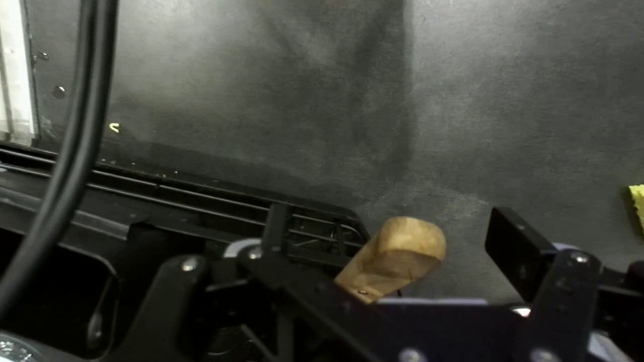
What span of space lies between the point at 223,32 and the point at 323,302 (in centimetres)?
26.4

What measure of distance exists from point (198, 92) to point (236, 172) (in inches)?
2.99

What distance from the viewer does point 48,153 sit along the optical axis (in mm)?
283

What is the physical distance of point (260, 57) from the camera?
29.8 centimetres

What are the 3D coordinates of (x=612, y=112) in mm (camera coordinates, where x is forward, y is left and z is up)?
(301, -236, 55)

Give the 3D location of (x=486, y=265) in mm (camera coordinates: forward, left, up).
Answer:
(358, -159, -82)

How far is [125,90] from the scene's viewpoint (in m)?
0.313

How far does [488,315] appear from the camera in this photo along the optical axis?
0.091m

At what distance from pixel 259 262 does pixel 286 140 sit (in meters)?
0.221

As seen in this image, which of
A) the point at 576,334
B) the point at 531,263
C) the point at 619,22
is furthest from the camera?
the point at 619,22

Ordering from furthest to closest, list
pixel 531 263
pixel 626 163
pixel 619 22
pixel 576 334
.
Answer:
pixel 626 163
pixel 619 22
pixel 531 263
pixel 576 334

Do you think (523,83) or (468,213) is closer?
(523,83)

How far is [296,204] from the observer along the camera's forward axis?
0.295 meters

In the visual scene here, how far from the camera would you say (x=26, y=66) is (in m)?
0.310

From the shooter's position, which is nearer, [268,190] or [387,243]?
[387,243]

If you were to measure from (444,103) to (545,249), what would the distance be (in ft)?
0.655

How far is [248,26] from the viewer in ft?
0.949

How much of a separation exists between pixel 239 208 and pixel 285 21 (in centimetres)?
14.9

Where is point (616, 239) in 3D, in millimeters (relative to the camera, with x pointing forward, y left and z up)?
(341, -271, -54)

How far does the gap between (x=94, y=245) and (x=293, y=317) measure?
0.425ft

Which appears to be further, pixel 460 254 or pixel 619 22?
pixel 460 254

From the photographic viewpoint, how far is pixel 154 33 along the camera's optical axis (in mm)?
295

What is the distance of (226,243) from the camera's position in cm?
21.3
